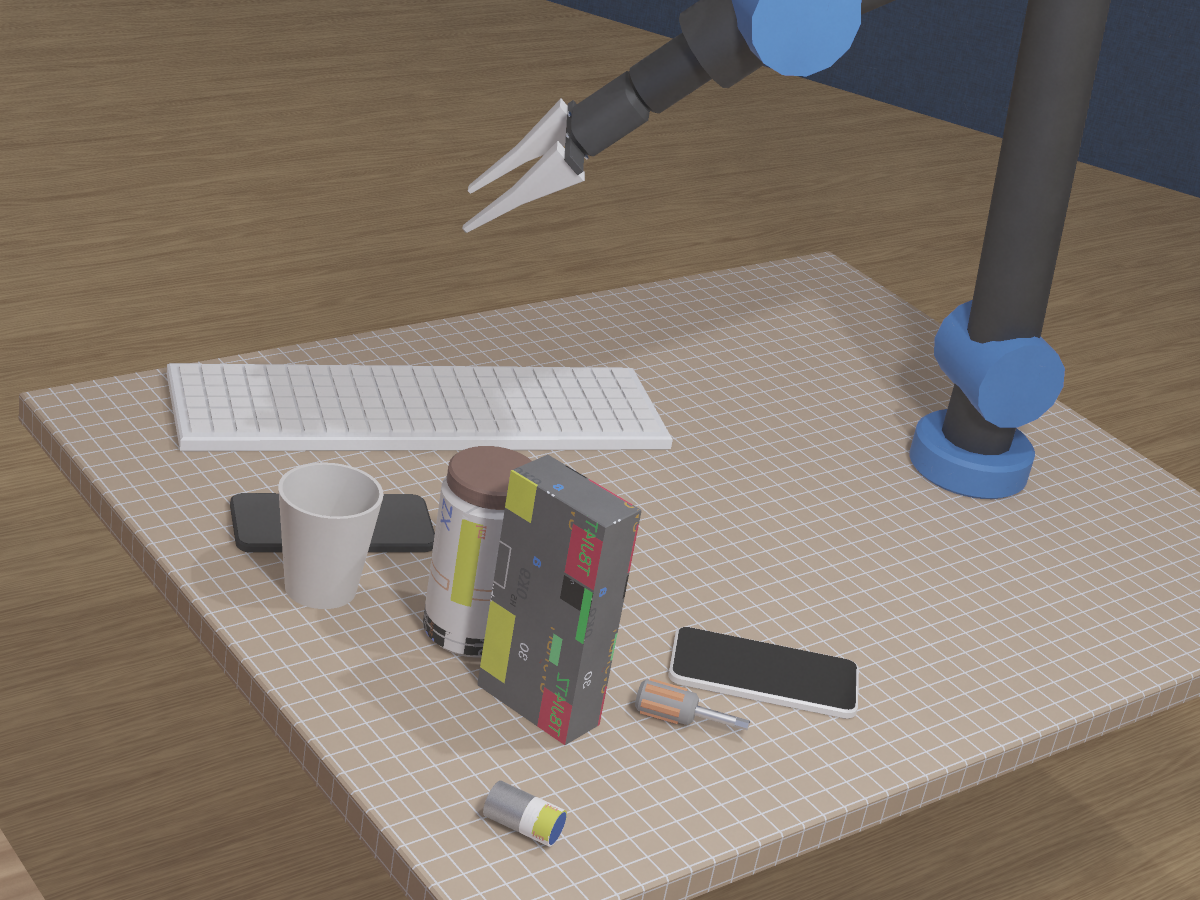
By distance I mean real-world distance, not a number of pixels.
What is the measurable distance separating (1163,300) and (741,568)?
2.431 meters

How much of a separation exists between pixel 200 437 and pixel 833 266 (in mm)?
821

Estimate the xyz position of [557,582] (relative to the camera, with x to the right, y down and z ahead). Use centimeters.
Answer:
(-2.9, 9.1, 140.0)

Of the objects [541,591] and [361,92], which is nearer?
[541,591]

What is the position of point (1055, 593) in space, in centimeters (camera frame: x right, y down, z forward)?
(38.5, 12.1, 172.5)

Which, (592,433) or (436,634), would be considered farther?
(592,433)

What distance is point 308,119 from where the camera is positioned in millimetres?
3997

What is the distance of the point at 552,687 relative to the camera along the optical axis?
56.52 inches

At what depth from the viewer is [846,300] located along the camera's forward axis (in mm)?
2168

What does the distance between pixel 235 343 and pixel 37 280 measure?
0.354 meters

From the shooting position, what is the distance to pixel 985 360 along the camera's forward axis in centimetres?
178.2

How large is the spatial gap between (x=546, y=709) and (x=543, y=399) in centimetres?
45.8

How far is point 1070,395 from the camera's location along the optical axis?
3.470 meters

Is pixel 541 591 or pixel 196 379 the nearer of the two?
pixel 541 591

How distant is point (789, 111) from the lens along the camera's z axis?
4.462 meters

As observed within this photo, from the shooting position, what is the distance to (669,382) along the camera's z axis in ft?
6.381

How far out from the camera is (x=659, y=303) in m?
2.091

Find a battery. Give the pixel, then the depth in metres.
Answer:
[525, 813], 1.344 metres

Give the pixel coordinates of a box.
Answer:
[557, 597]
